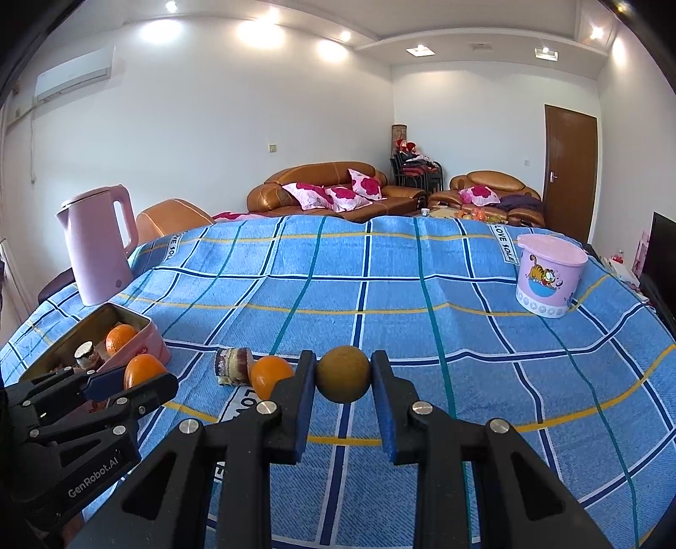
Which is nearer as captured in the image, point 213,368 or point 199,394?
point 199,394

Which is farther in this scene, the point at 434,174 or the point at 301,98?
the point at 434,174

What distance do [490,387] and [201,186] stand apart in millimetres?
2572

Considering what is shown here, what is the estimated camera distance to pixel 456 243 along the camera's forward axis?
0.37 meters

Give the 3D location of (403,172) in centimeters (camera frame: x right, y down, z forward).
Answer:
(94.5, -180.0, 356.2)

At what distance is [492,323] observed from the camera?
255mm

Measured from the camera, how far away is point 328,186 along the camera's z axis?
9.030 ft

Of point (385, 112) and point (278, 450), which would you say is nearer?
point (278, 450)

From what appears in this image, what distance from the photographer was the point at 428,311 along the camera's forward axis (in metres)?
0.28

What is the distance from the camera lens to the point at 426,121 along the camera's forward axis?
136.40 inches

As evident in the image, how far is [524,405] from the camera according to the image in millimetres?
153

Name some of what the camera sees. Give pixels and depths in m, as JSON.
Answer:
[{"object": "brownish round fruit", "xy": [343, 373], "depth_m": 0.108}]

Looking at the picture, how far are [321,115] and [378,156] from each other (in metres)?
1.32

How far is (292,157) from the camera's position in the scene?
2.68 metres

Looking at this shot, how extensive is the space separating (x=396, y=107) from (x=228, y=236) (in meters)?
4.64

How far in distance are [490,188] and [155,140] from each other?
3.92 meters

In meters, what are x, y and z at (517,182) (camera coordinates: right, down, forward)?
(2.447, -1.505, 2.745)

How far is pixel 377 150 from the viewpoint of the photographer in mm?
3700
